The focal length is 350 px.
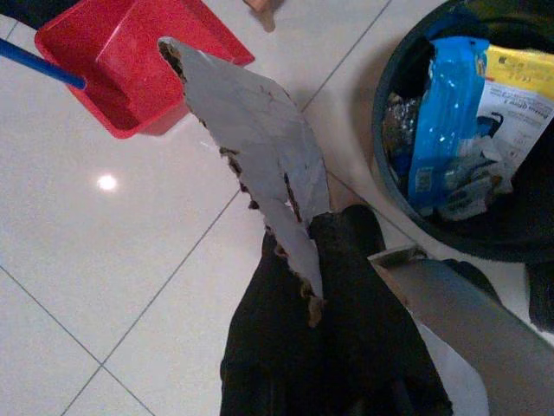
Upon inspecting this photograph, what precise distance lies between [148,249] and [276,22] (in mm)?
448

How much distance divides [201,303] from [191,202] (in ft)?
0.592

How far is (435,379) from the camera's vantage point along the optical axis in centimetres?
5.9

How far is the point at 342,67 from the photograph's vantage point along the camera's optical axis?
0.558 m

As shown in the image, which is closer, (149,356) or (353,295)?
(353,295)

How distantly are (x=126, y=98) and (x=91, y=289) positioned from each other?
35.7 centimetres

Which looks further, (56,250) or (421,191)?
(56,250)

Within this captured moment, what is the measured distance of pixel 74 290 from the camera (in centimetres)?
66.3

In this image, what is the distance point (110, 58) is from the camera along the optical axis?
0.613 metres

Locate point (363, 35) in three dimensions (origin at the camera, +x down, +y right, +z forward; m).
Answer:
(-0.269, 0.129, 0.552)

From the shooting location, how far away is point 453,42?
392 millimetres

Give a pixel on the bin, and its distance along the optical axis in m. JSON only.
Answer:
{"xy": [389, 185], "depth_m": 0.360}

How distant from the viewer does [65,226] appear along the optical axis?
25.96 inches

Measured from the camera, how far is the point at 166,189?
627mm

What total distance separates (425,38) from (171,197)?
18.07 inches

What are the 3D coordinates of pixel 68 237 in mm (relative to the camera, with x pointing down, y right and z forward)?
(57, -398, 660)

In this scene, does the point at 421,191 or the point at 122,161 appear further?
the point at 122,161

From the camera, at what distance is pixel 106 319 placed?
65.5cm
